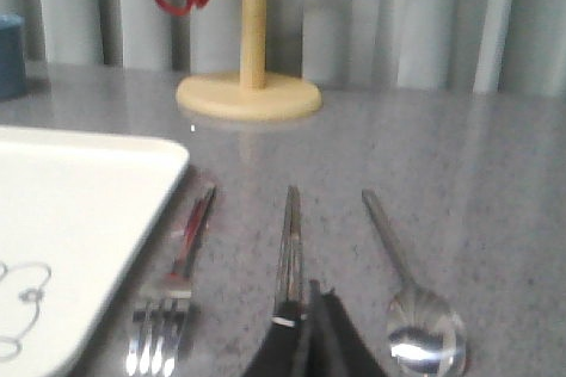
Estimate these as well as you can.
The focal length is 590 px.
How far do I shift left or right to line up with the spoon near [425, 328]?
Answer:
Looks like 5.3 centimetres right.
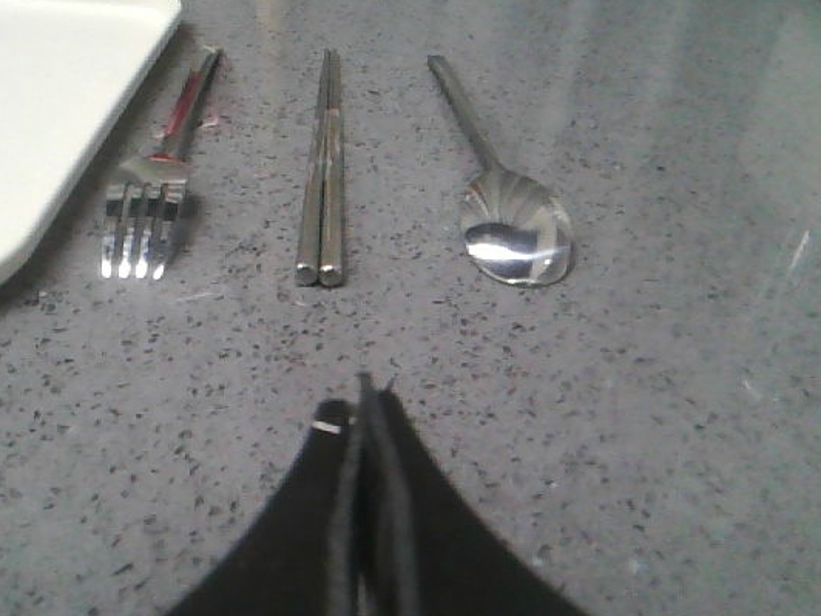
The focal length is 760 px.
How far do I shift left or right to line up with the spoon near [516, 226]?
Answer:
Looks like 5.1 centimetres right.
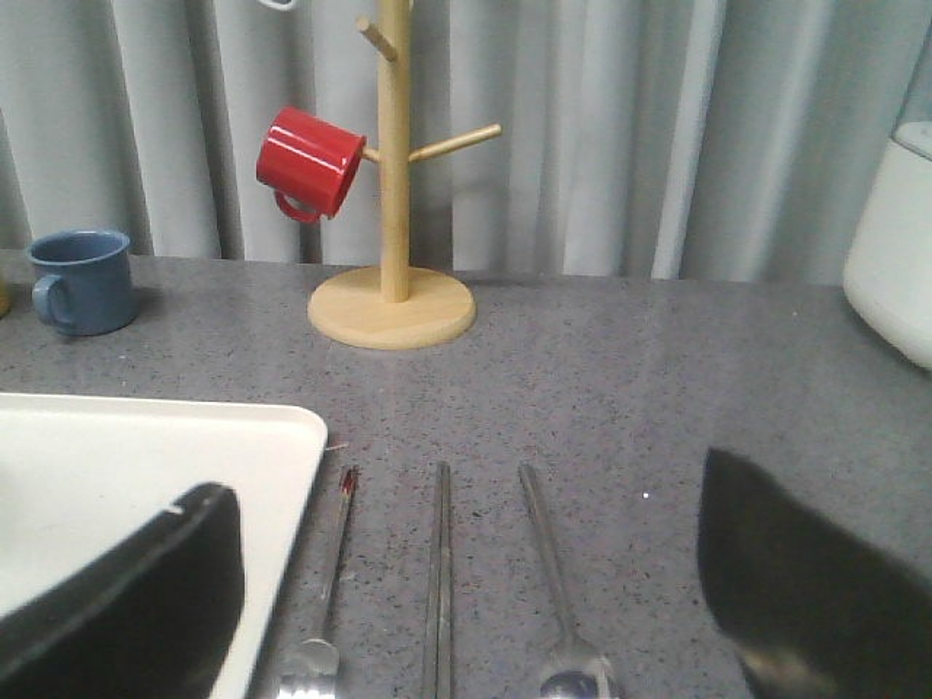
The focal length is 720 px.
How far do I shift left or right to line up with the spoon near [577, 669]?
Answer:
Looks like 4.9 centimetres right.
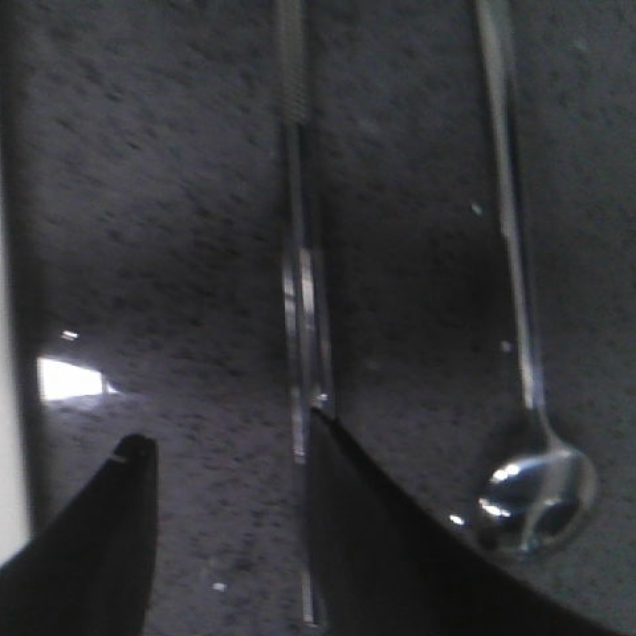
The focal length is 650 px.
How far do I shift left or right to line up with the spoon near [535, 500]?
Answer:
Looks like 9.1 centimetres right.
